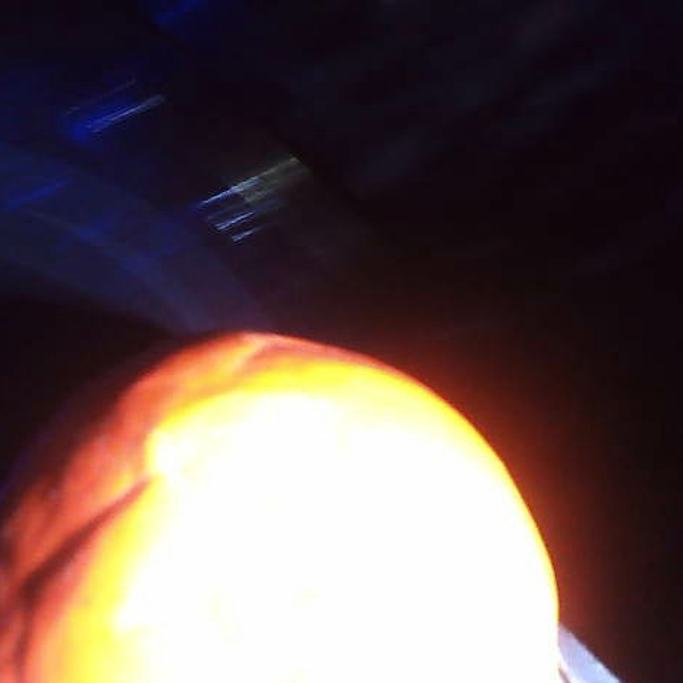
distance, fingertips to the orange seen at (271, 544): 13 millimetres.
